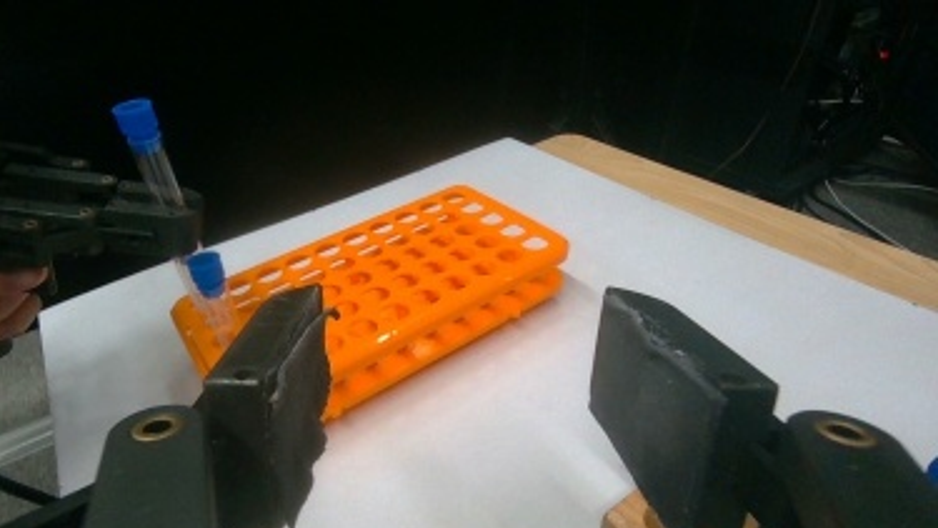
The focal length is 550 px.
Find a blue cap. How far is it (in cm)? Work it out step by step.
Pixel: (133, 113)
Edges: (129, 100), (147, 152)
Span in pixels = sqrt((147 - 129)^2 + (152 - 100)^2) = 55 px
Physical span ≈ 2.4 cm
Distance = focal length * physical span / span in pixels = 550 * 2.4 / 55 = 24.0 cm
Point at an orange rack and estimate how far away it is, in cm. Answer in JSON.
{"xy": [438, 269], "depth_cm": 36.0}
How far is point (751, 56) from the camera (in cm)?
126.3
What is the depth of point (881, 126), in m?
1.659
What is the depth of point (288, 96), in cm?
106.2
